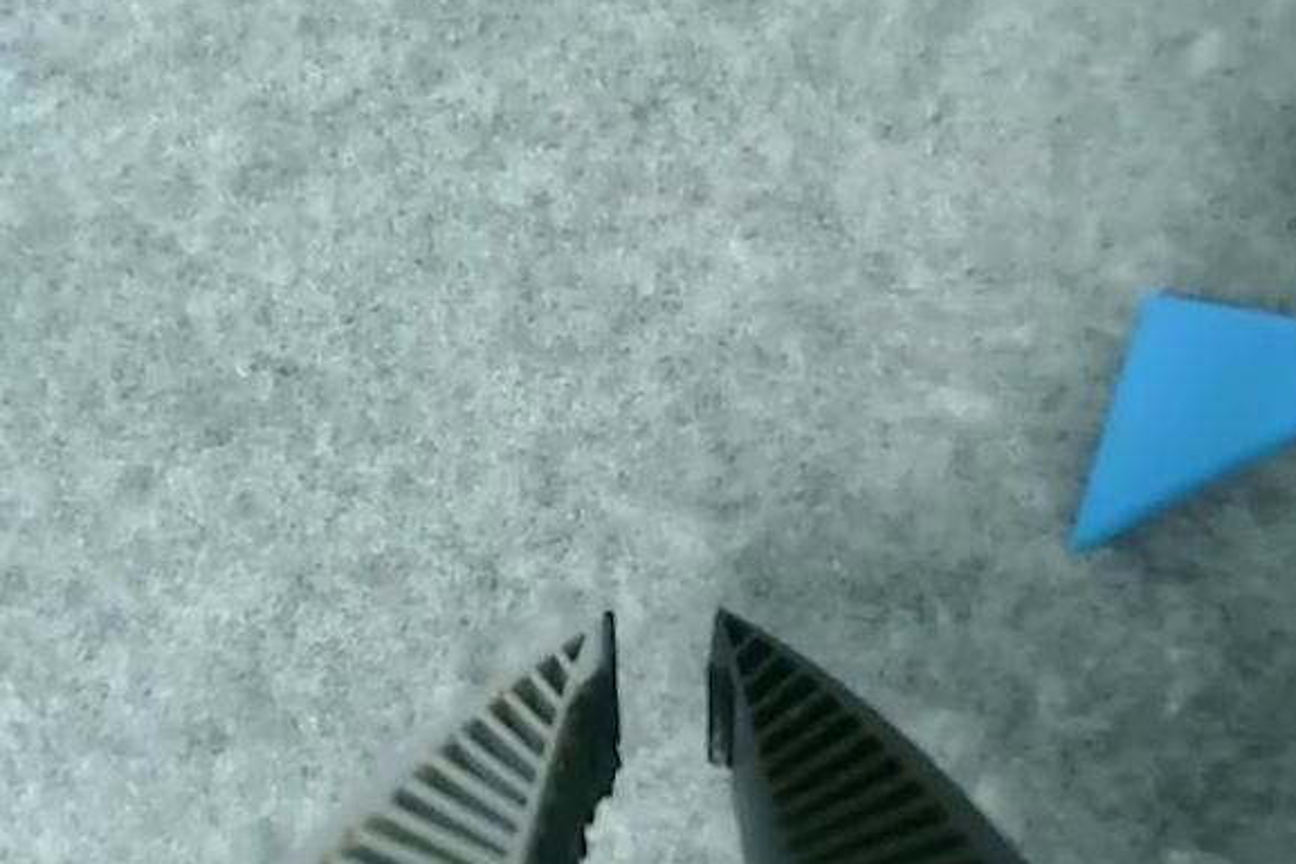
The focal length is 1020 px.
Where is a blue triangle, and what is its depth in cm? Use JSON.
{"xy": [1223, 405], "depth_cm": 12.1}
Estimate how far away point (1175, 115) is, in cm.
12.8
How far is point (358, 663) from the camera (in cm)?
14.9
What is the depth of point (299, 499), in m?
0.154
